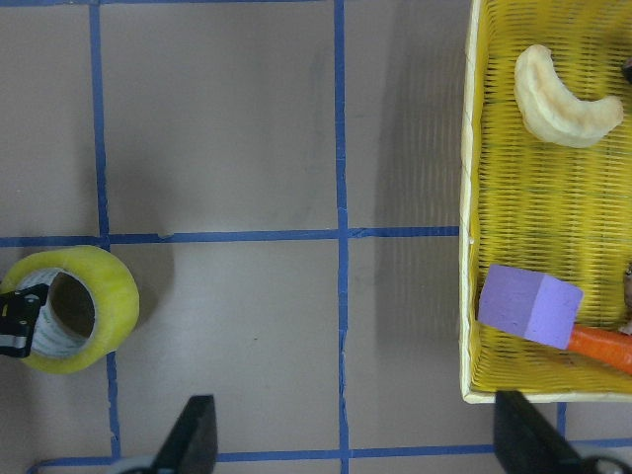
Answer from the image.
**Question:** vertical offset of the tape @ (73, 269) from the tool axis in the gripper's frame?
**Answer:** Looks like 0.2 in up.

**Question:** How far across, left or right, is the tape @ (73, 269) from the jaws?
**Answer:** My estimate is 9.1 in left.

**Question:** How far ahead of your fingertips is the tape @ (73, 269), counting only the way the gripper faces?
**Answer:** Something like 9.6 in.

